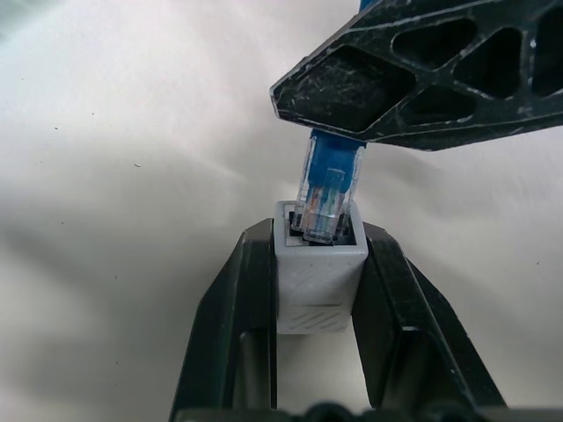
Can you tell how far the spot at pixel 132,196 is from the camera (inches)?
4.5 in
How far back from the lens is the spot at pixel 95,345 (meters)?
0.095 m
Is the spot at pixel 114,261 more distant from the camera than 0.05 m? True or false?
true
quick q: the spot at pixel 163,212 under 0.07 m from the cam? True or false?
false
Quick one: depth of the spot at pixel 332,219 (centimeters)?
7.5 cm
